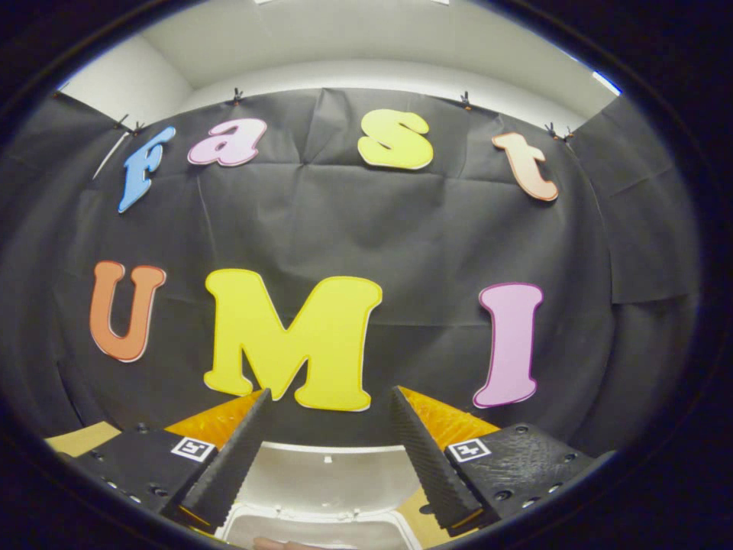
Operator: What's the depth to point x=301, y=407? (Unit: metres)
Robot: ~0.390 m.
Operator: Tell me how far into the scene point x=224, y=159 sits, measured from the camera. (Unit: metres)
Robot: ~0.489 m.
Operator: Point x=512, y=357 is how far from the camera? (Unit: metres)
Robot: ~0.405 m.
